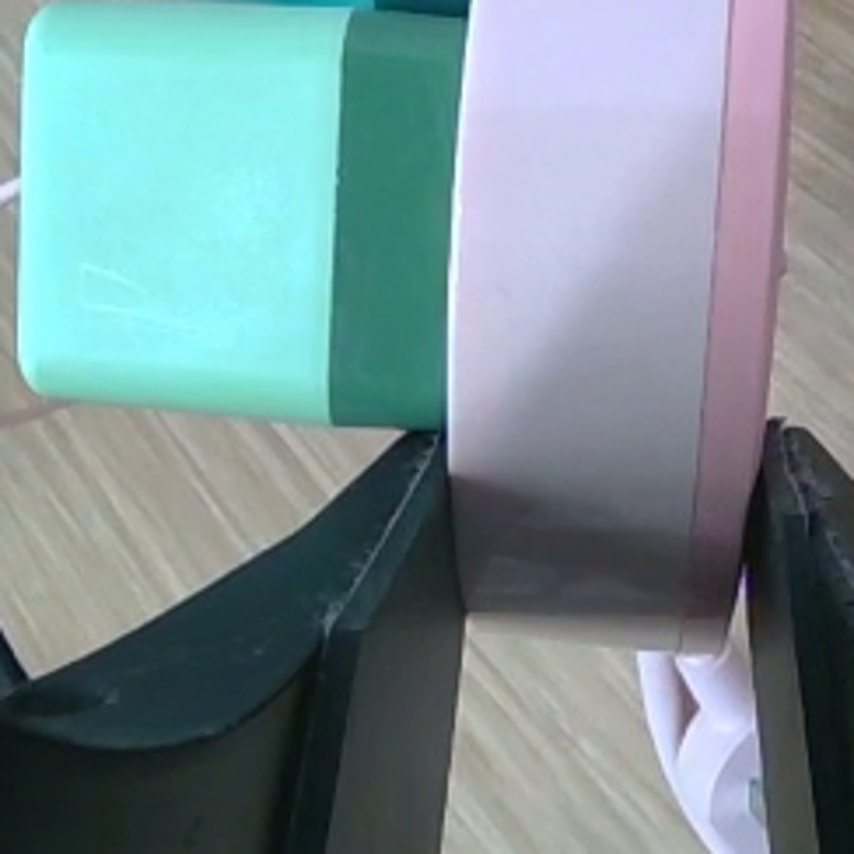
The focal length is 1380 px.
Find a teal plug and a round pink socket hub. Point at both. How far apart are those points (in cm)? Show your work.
Teal plug: pixel (236, 166), depth ≈ 13.9 cm
Round pink socket hub: pixel (617, 218), depth ≈ 12.4 cm
Offset in the image plane ≈ 3.9 cm
Depth offset = 13.9 - 12.4 = 1.5 cm
Straight-line distance = √(offset in the image plane² + depth offset²) = √(3.9² + 1.5²) = 4.2 cm
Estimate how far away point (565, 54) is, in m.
0.124
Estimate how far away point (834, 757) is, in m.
0.095
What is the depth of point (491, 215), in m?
0.125
